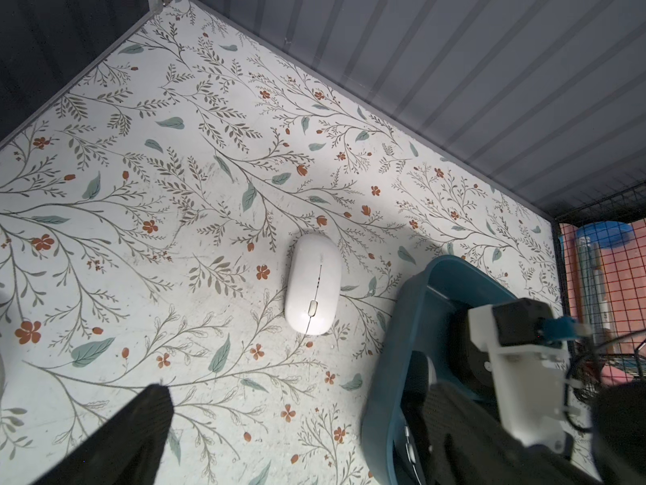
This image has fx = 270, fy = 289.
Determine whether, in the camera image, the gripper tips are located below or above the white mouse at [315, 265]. below
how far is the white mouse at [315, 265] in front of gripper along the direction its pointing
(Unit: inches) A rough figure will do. ~8 inches
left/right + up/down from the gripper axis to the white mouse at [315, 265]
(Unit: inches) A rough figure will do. 1 inch to the right, then 3 inches down
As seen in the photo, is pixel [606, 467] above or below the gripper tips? below
